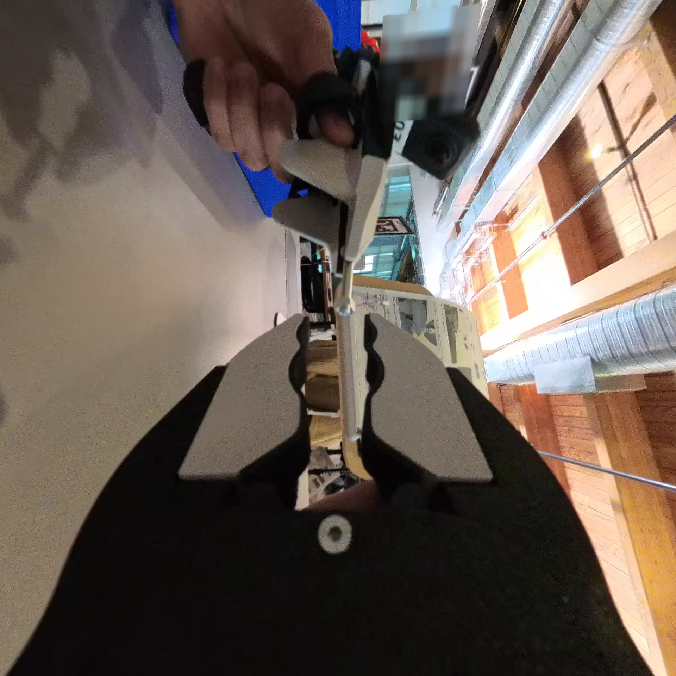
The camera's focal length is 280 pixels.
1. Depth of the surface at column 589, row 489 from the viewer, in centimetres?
Roughly 316.3 centimetres
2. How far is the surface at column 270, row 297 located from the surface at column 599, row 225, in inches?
Roughly 151.1 inches
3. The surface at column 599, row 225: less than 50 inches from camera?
No
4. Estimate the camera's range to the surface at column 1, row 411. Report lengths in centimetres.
Roughly 10.6 centimetres
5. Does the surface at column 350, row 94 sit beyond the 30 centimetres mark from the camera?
No
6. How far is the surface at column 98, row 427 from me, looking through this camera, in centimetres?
Roughly 14.4 centimetres
